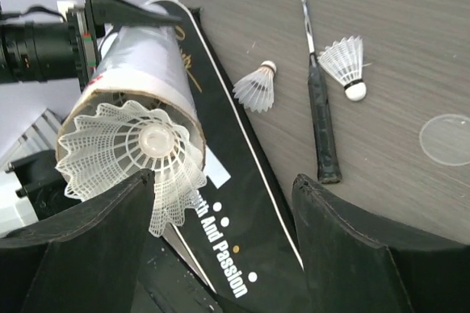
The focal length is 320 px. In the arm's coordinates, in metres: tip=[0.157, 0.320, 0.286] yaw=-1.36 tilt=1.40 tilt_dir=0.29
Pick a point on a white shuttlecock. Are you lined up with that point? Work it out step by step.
White shuttlecock: at (340, 59)
Spot straight below the gripper: (313, 261)
Gap right in the image: about 0.073 m
Gap up in the image: about 0.246 m
Image right, in the arm's axes = (cos(yaw), sin(yaw)) = (cos(-1.36), sin(-1.36)) = (0.209, -0.978)
Image up, in the arm's axes = (-sin(yaw), cos(yaw)) = (0.978, 0.209)
Move = gap right * image right + gap up * image up = 0.073 * (0.209, -0.978) + 0.246 * (0.978, 0.209) = (0.256, -0.020) m
New position = tip + move = (0.157, 0.320) + (0.256, -0.020) = (0.413, 0.300) m
Length of the move = sqrt(0.256^2 + (-0.020)^2) = 0.257 m
Lined up (within 0.02 m)? 0.257 >= 0.02, so no
